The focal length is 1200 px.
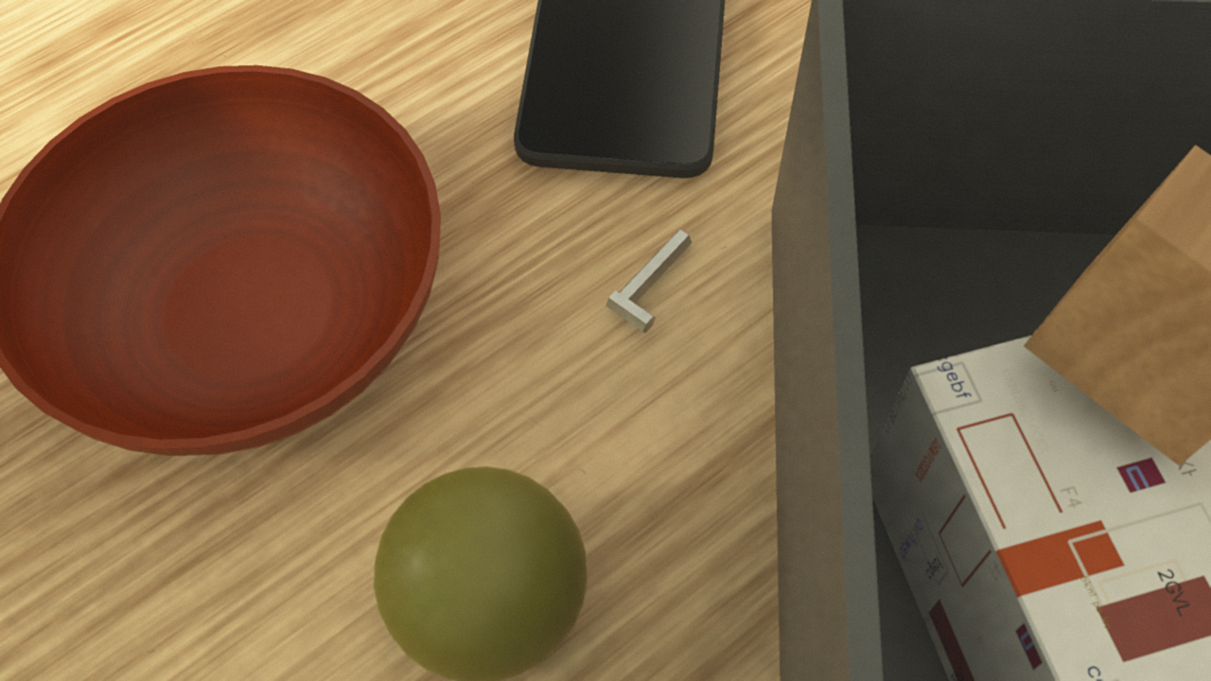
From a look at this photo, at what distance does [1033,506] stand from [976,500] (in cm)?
1.5

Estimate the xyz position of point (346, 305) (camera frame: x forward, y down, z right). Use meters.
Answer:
(0.431, -0.013, -0.093)

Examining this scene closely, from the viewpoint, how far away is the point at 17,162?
470mm

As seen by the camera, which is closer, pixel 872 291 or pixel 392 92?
pixel 872 291

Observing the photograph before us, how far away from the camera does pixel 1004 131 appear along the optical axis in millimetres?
397

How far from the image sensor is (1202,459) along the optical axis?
31.7 cm

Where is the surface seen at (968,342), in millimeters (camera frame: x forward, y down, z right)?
(423, 1, 128)

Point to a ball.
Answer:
[480,574]

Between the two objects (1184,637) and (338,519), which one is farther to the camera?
(338,519)

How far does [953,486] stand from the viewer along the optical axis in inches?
12.74

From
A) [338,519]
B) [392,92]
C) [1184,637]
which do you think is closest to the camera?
[1184,637]

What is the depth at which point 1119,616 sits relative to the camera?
297 millimetres

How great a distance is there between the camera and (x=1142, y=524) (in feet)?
1.013

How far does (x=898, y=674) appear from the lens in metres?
0.367

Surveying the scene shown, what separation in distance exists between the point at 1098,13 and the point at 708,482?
18.8 centimetres

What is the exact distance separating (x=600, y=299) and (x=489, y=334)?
0.139 ft

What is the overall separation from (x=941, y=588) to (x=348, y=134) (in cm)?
25.7

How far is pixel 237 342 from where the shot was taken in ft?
1.394
